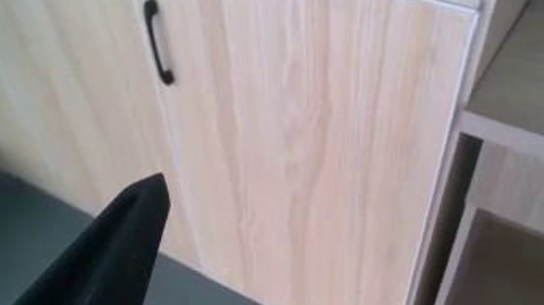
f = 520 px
The distance from the camera to point <522, 152> is 531 mm.
The distance from the camera to point <366, 117> is 626 mm.
The distance from the camera to point <146, 154> is 934 mm.
The distance from the camera to point <78, 177> is 1142 mm.
The distance from the camera to point <207, 274> is 1091 mm.
